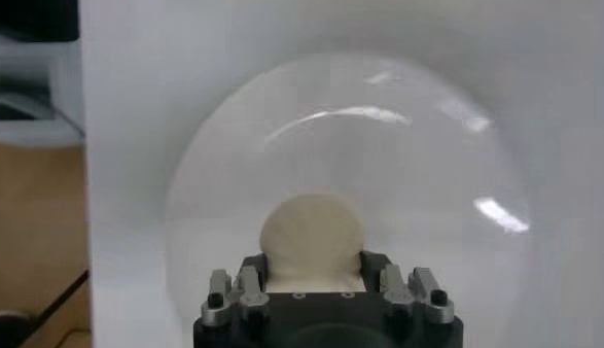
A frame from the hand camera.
**Question:** Which one is closer up, the surface at (x=204, y=119) or the surface at (x=71, y=50)?
**Answer:** The surface at (x=204, y=119).

**Question:** Please tell me the depth of the plate located at (x=431, y=142) as seen from the camera. Answer in centimeters.
**Answer:** 30.0cm.

**Question:** Given 110cm, is the surface at (x=67, y=45) nearer the camera than that?
**Answer:** Yes.

**Question:** Work out how far the surface at (x=499, y=58) is from the plate located at (x=431, y=142). Answer in centimeters.
**Answer:** 11.0cm.

**Question:** Can you tell me whether the surface at (x=303, y=28) or the surface at (x=3, y=323) is closer to the camera?
**Answer:** The surface at (x=303, y=28).

**Question:** Kindly provide the distance between the surface at (x=3, y=323) and the surface at (x=303, y=28). Answer in centimeters.
**Answer:** 118.4cm.

**Question:** distance from camera to the surface at (x=499, y=58) in centimeters?
**Answer:** 32.1cm.

**Question:** Distance of the surface at (x=458, y=158) from the lens in centimeters?
**Answer:** 30.2cm.

